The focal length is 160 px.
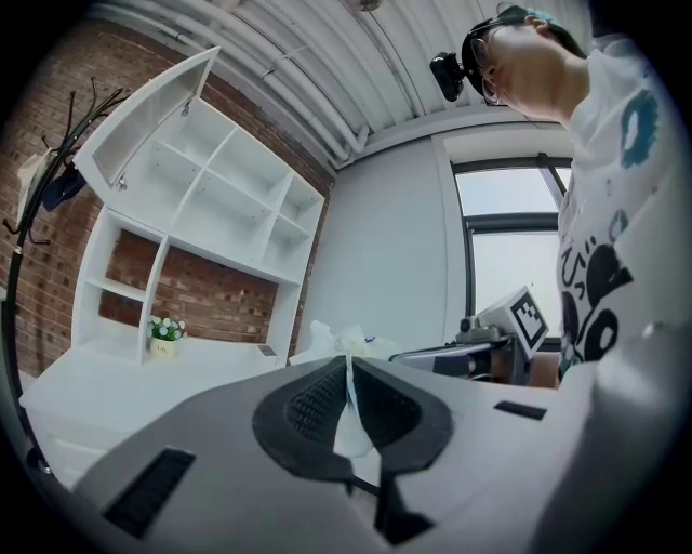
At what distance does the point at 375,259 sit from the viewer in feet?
3.56

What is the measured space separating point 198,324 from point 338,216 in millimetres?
1334

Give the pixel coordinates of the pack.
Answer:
(344, 342)

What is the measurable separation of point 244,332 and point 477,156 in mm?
2424

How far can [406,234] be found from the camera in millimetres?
1019

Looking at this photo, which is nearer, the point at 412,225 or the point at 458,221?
the point at 458,221

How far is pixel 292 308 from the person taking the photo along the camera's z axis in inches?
37.02

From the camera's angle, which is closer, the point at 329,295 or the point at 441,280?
the point at 441,280

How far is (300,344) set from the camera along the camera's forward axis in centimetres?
123.0

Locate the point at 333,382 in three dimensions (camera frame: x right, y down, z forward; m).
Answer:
(-0.007, 0.063, 0.087)

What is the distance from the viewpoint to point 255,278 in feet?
3.34

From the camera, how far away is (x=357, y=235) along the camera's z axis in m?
1.25

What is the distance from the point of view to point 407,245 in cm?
99.4

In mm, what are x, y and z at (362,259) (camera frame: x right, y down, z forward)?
(122, -126, 1149)

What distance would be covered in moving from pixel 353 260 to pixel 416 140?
1.36 m

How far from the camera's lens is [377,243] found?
3.665 feet

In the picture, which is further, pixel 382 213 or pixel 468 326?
pixel 382 213

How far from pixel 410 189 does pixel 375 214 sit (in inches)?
12.96
